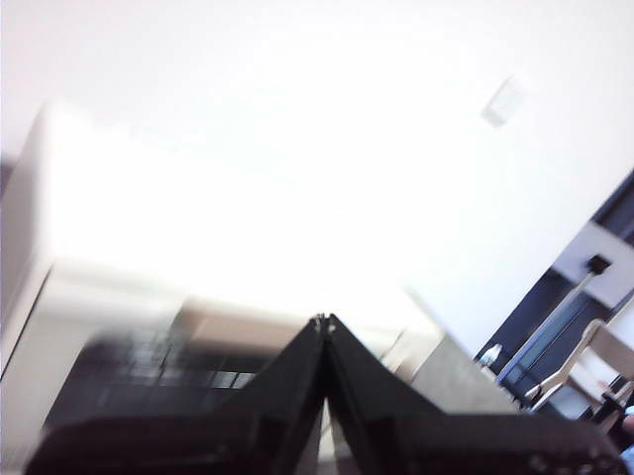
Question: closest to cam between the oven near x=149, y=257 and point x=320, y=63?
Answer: oven near x=149, y=257

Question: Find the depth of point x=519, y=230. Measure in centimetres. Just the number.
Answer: 133.0

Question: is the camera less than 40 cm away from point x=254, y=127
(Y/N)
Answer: N

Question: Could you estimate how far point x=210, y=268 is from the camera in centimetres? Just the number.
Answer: 28.6

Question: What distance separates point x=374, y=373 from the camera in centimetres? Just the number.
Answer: 9.3

